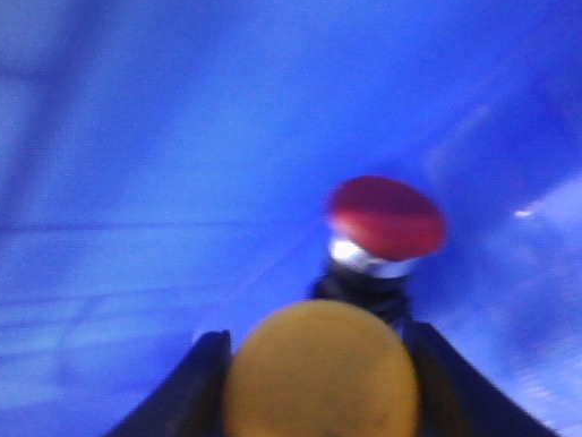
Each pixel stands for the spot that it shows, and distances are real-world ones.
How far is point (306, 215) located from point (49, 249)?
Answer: About 10.2 cm
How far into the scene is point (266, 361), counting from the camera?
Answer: About 10.6 cm
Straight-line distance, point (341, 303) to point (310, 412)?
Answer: About 2.3 cm
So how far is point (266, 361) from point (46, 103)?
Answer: About 8.5 cm
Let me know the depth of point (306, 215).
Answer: About 24.4 cm
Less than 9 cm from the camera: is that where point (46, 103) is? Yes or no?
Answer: No
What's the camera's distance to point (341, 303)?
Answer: About 11.3 cm
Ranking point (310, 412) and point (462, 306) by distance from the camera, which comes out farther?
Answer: Point (462, 306)
